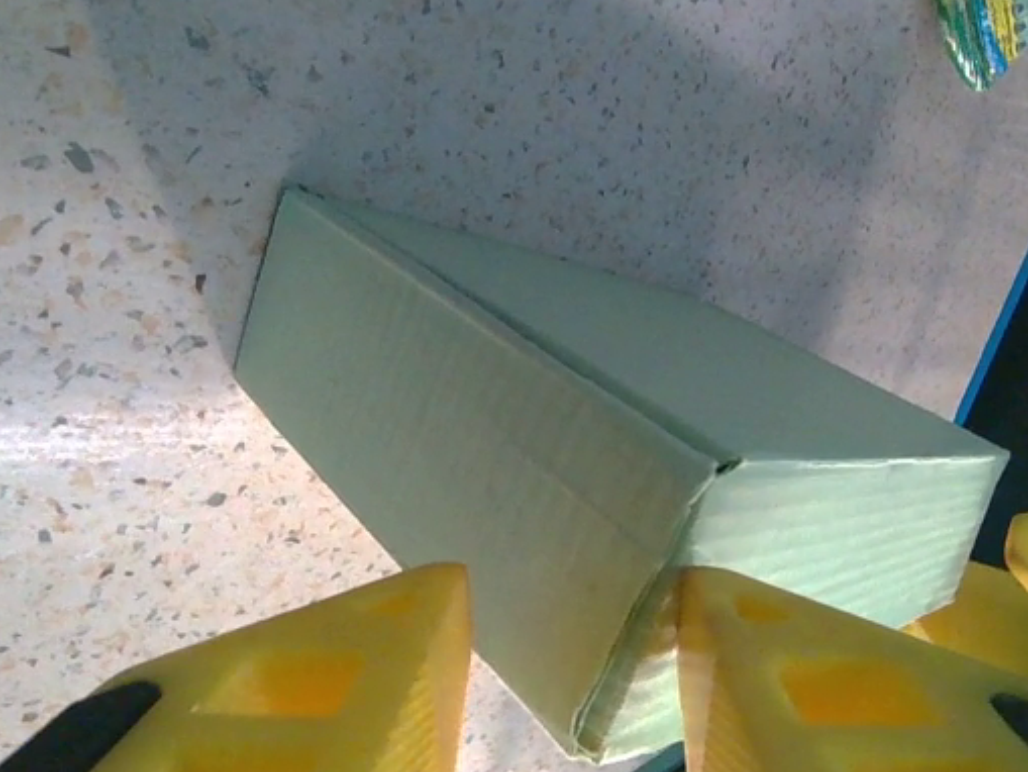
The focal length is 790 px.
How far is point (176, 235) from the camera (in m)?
0.137
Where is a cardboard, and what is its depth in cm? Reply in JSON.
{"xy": [574, 431], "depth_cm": 9.9}
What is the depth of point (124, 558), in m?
0.153
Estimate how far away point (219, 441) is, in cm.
15.8
